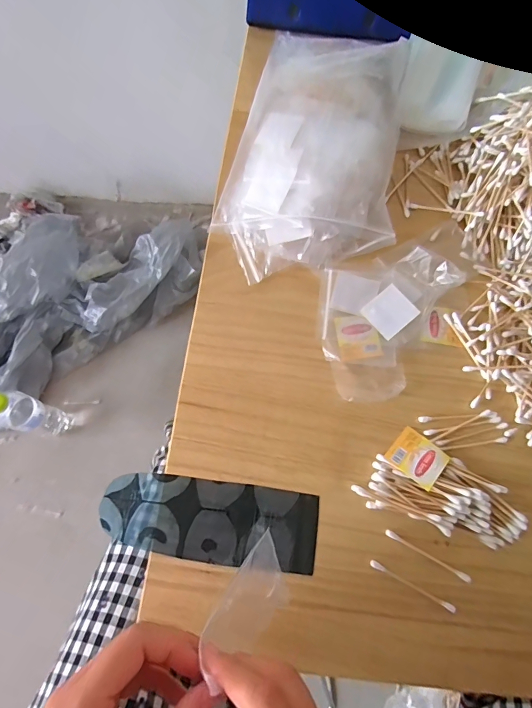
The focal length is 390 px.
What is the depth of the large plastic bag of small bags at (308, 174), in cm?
40.0
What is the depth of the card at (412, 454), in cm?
33.5
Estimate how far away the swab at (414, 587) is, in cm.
31.0
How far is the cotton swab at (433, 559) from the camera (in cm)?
31.7
